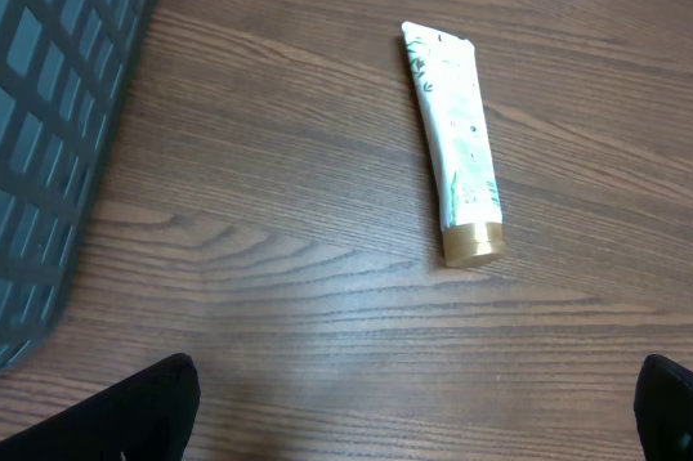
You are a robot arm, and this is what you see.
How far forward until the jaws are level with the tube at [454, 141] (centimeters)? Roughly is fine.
about 25 cm

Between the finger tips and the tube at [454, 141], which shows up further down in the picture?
the finger tips

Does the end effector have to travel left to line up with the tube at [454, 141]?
no

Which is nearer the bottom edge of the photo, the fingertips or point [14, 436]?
point [14, 436]

